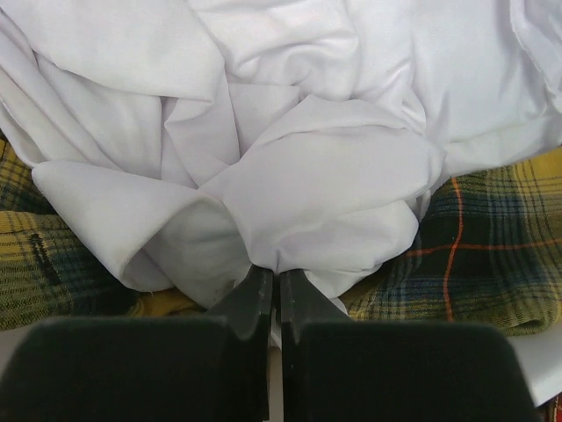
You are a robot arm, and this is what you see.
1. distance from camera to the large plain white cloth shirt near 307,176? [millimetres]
~127 mm
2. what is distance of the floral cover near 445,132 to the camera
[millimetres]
This image doesn't seem to have a floral cover in it.
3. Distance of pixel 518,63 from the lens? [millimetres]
~156 mm
